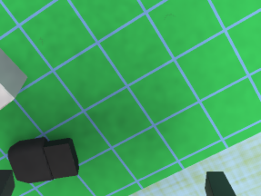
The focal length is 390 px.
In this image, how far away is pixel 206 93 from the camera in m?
0.21

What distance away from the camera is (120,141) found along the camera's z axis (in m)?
0.23

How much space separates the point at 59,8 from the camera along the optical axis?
192mm

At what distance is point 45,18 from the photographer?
0.19 metres

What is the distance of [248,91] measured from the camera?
0.695 ft

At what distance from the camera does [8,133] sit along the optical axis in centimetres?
22.2

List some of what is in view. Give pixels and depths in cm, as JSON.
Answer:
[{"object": "plug", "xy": [43, 160], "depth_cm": 21.4}]

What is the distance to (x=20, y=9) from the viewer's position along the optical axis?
0.631ft

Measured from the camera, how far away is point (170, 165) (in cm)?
23.2
